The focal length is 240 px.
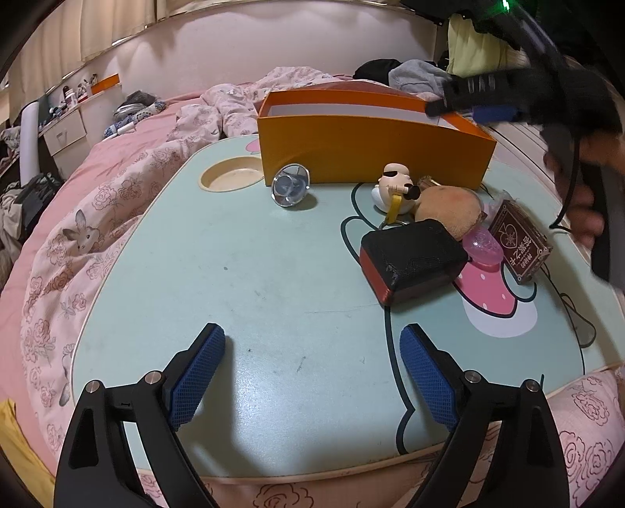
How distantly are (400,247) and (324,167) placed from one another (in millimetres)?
109

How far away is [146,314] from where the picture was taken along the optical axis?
12.5cm

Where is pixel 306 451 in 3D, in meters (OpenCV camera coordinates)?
(-0.002, 0.082, 0.080)

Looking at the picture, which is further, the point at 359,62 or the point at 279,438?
the point at 359,62

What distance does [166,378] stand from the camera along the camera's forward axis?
2.57 inches

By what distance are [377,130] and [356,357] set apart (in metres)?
0.165

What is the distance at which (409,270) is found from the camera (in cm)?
11.4

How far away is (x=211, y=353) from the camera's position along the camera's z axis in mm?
94

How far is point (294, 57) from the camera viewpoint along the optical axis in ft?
3.002

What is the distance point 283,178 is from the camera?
0.177 metres

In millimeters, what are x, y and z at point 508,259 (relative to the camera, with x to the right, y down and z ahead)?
(156, -2, 142)

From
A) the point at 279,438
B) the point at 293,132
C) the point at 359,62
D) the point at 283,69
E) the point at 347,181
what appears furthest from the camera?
the point at 359,62

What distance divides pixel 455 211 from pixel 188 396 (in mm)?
186

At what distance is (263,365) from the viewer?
4.32 inches

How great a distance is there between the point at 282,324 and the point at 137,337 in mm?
93

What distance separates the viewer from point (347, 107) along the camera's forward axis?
25.8 centimetres

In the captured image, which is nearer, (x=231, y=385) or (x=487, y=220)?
(x=231, y=385)

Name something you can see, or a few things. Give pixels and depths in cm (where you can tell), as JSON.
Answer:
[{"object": "mint-green table", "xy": [234, 274], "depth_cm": 14.7}, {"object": "black-and-red case", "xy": [409, 257], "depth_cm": 11.8}, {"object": "orange box", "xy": [374, 152], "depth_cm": 18.1}, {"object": "brown plush", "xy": [449, 210], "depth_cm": 14.7}, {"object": "white figurine", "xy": [394, 187], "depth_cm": 15.9}, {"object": "brown card pack", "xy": [520, 245]}]
